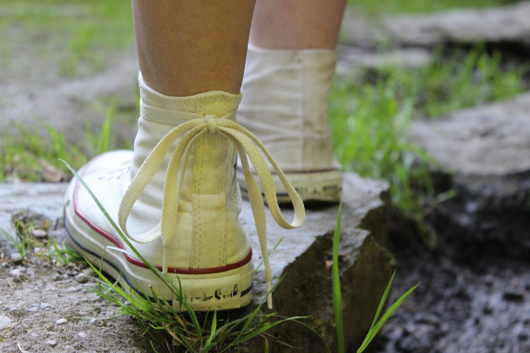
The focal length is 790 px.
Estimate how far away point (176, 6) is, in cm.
53.4
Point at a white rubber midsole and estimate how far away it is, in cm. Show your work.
Location: (144, 277)
Endpoints: (68, 241), (250, 300)
Size in pixels = √((250 - 68)² + (300 - 241)²) = 191 px
Real size ≈ 14.4 cm
Distance from the camera = focal length × real size / size in pixels = 790 × 14.4 / 191 = 59.6 cm
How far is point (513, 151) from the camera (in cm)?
116.0
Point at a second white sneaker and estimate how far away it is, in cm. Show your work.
Location: (292, 117)
Endpoints: (276, 50), (313, 200)
Size in pixels = √((313 - 276)² + (200 - 50)²) = 154 px
Real size ≈ 15.6 cm
Distance from the camera = focal length × real size / size in pixels = 790 × 15.6 / 154 = 80.0 cm
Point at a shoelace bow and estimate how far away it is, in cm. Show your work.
Location: (178, 177)
Endpoints: (136, 172), (295, 191)
Size in pixels = √((295 - 136)² + (191 - 172)²) = 160 px
Real size ≈ 11.5 cm
Distance from the camera = focal length × real size / size in pixels = 790 × 11.5 / 160 = 56.8 cm
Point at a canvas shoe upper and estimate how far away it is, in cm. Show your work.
Location: (178, 201)
Endpoints: (171, 299), (184, 97)
Size in pixels = √((184 - 171)² + (299 - 97)²) = 202 px
Real size ≈ 15.0 cm
Distance from the camera = focal length × real size / size in pixels = 790 × 15.0 / 202 = 58.7 cm
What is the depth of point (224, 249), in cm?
58.7
